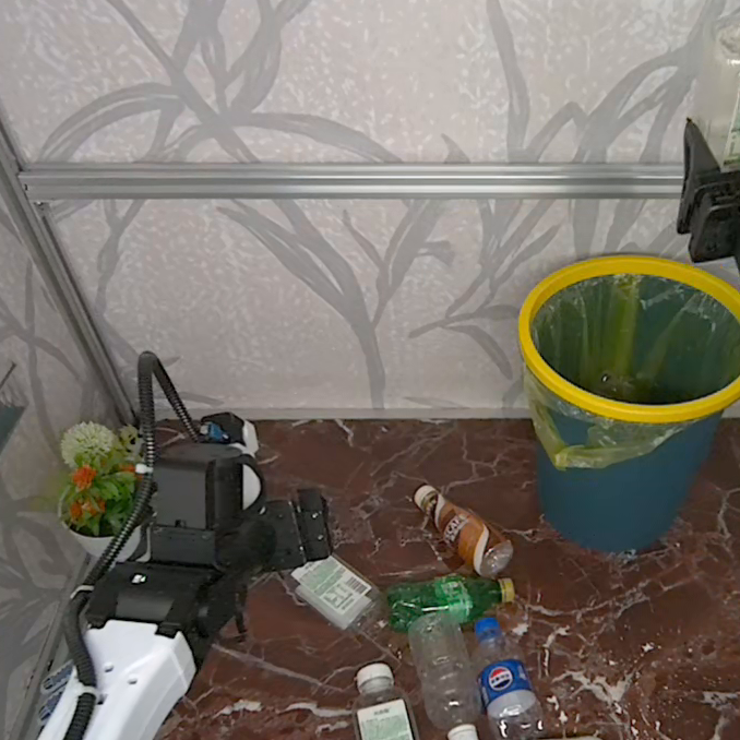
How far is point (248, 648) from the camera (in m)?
0.988
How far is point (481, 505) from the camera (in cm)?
113.9
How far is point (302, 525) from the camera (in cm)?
73.7
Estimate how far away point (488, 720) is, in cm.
89.0
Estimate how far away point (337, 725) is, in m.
0.923
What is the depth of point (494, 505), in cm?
114.2
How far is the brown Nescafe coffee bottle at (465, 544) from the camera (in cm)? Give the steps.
Endpoints: (424, 516), (506, 573)
Actual size ≈ 13.7 cm
Apparent size = √((506 − 424)² + (573 − 516)²) = 100 px
Focal length ≈ 800 px
Distance = focal length × actual size ÷ apparent size = 800 × 13.7 ÷ 100 = 109.6 cm
